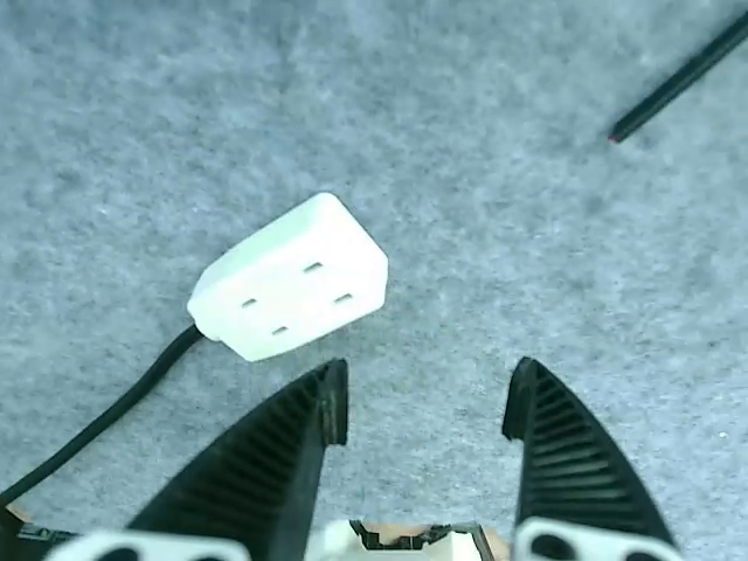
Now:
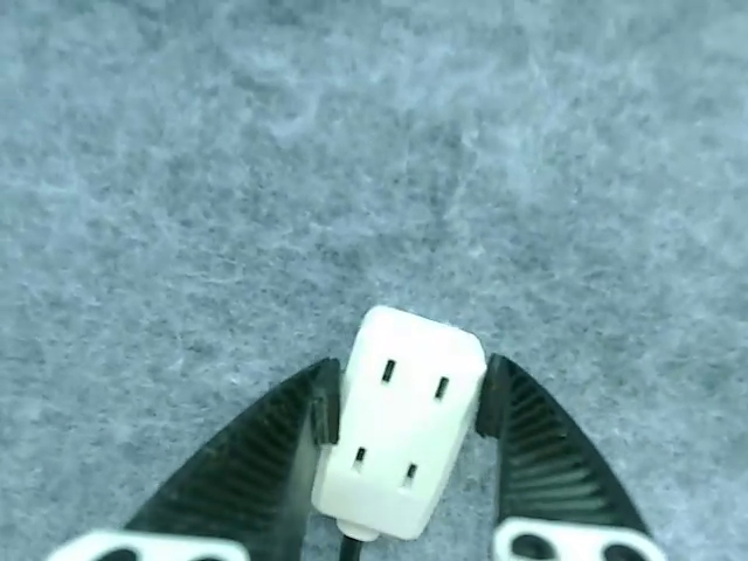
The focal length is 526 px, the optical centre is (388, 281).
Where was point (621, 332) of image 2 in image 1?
[459, 170]
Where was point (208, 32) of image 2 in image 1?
out of view
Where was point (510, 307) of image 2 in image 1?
[359, 145]
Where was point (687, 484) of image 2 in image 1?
[509, 296]
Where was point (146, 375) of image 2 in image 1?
[23, 199]
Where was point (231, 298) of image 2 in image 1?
[89, 127]
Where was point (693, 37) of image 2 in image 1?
out of view
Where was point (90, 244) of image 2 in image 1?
out of view
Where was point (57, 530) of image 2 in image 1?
out of view
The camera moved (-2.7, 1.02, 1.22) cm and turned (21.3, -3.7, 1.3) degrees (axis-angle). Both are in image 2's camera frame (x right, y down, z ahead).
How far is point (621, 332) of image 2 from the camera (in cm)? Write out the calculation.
Same point in image 1: (459, 170)
Lens distortion: small
With the camera's turn undone = (459, 170) rotated by (-21.3, 3.7, -1.3) degrees = (493, 366)
Disparity in x = 493 − 621 = -128 px
Pixels from centre = 493 − 388 = 105 px
Depth = (focal length × move right − pixels from centre × move ahead) ÷ disparity = (526 × (-2.7) − 105 × 1.22) ÷ (-128) = (-1420.2 − 128.1) ÷ (-128) = -1548.3 ÷ (-128) = 12.1 cm
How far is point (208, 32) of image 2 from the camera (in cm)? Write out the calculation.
Same point in image 1: out of view, so can't triangulate
Estimated depth ≈ 11.5 cm
